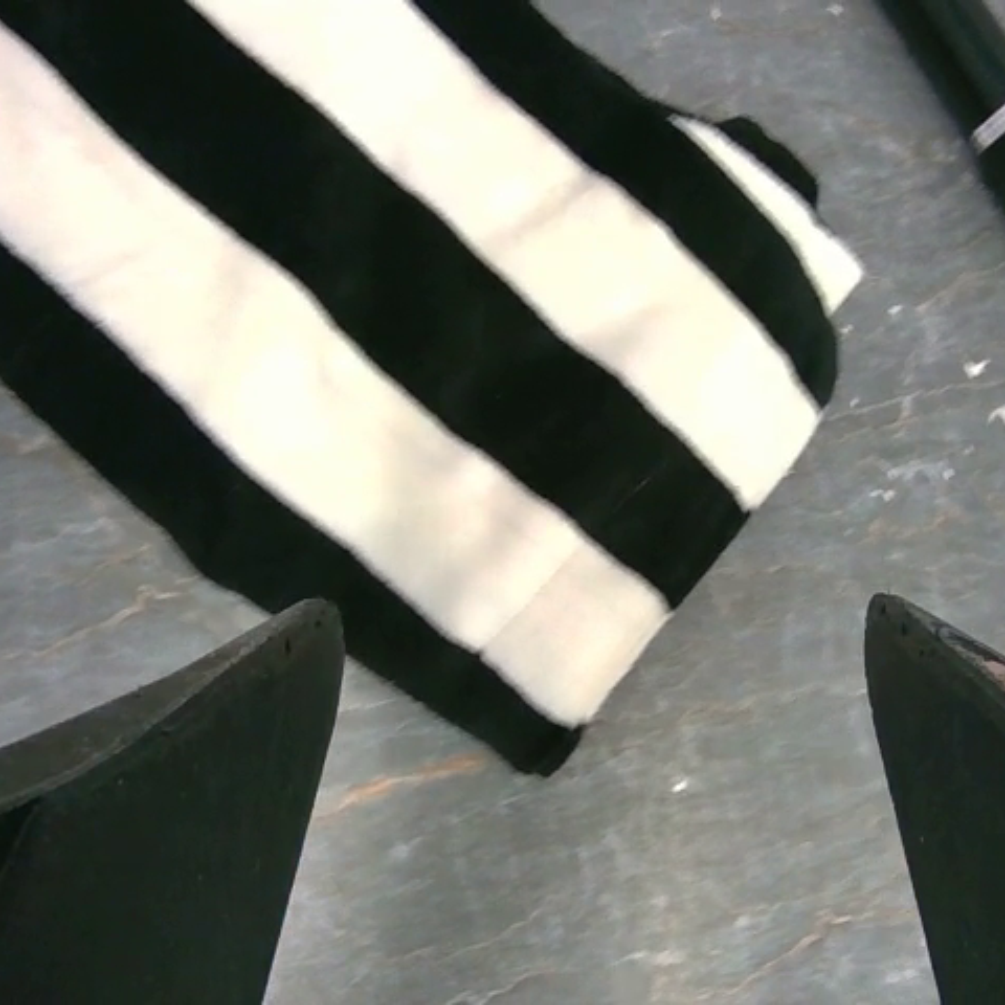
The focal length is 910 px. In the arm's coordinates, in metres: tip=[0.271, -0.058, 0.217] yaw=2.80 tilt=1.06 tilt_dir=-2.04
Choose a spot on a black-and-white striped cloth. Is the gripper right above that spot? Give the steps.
Black-and-white striped cloth: pixel (396, 294)
Going straight down, the gripper lands at: (495, 638)
Offset right in the picture: about -0.036 m
Offset up in the picture: about 0.122 m
Picture right, in the arm's axes = (cos(yaw), sin(yaw)) = (cos(2.80), sin(2.80)) = (-0.942, 0.335)
Picture up, in the arm's axes = (-sin(yaw), cos(yaw)) = (-0.335, -0.942)
Move = offset right * picture right + offset up * picture up = -0.036 * (-0.942, 0.335) + 0.122 * (-0.335, -0.942) = (-0.007, -0.127) m
Goal = tip + move = (0.271, -0.058) + (-0.007, -0.127) = (0.264, -0.185) m
Distance to move = sqrt((-0.007)^2 + (-0.127)^2) = 0.127 m
Lined up (within 0.02 m)? 0.127 >= 0.02, so no
